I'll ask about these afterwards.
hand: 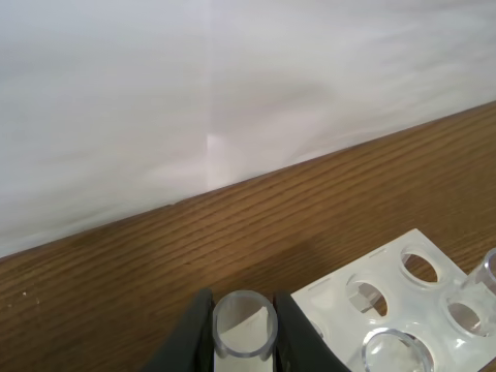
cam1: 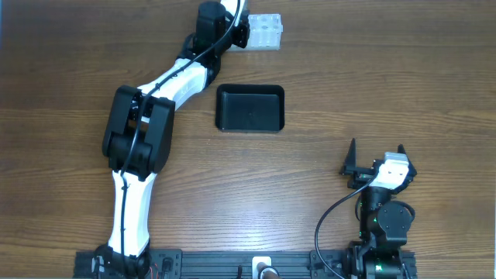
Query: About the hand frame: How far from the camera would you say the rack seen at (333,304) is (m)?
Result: 0.125 m.
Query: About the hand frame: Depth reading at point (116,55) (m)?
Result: 0.182 m.
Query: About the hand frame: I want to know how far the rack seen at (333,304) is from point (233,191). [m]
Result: 0.179 m.
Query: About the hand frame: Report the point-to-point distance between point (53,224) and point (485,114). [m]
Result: 0.464 m.
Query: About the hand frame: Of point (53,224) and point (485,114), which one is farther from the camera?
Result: Point (485,114).
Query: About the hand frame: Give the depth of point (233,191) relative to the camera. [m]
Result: 0.293 m.
